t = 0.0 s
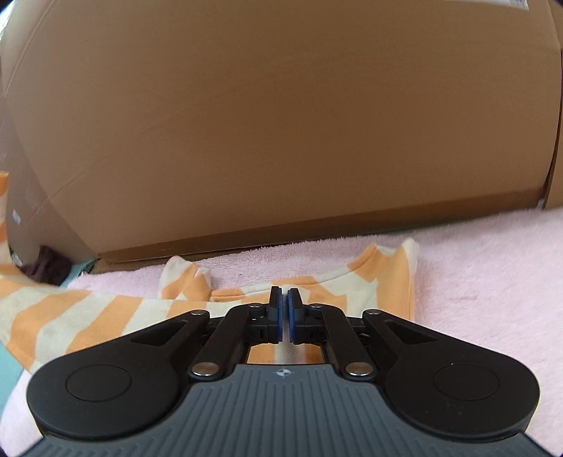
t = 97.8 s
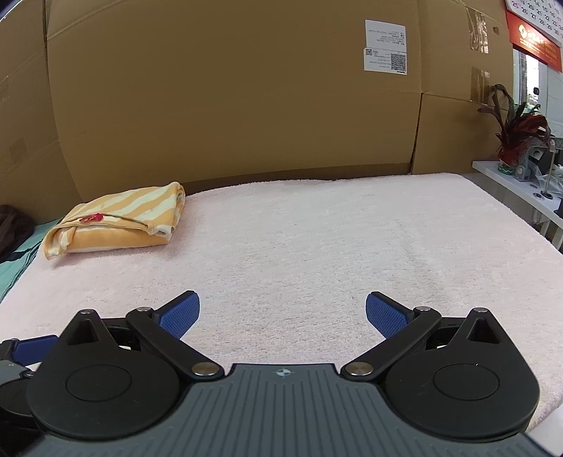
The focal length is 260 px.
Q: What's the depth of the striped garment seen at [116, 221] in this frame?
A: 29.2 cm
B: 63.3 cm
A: A
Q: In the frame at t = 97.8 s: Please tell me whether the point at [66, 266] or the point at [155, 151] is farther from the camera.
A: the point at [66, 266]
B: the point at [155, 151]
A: B
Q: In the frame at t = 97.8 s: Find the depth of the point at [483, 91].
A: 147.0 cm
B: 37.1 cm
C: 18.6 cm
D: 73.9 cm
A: B
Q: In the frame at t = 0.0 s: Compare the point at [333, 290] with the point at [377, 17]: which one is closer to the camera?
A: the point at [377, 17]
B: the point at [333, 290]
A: A
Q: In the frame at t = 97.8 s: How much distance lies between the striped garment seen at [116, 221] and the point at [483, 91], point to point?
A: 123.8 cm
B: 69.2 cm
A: B
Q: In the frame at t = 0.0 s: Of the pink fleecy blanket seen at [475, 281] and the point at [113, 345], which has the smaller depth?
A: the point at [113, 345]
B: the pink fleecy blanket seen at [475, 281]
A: A
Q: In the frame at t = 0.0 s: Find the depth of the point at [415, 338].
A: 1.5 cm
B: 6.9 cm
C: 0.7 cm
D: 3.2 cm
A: B
